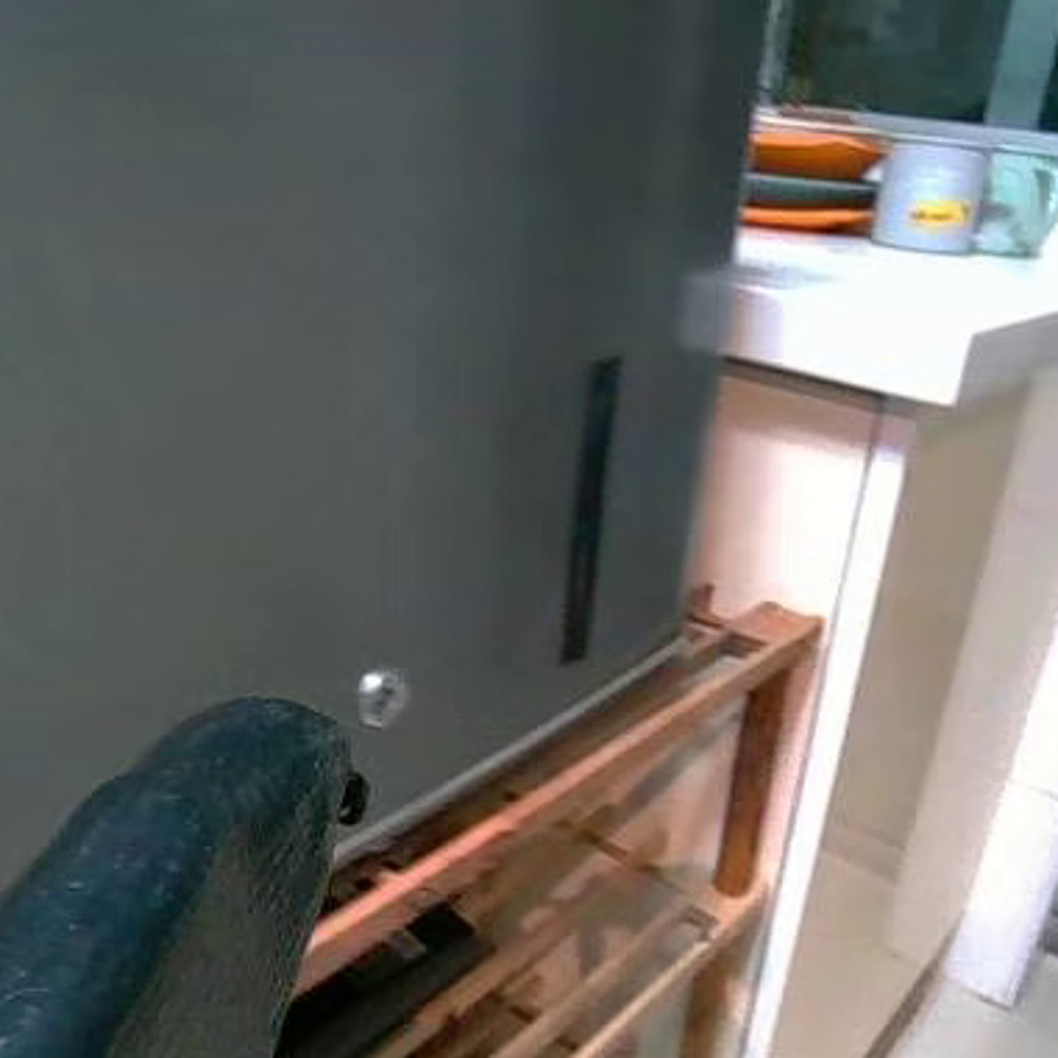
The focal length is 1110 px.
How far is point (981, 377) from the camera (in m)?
0.547
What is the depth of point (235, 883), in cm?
7.3
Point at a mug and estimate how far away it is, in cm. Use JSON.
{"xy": [934, 182], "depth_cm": 85.7}
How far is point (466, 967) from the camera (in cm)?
57.9
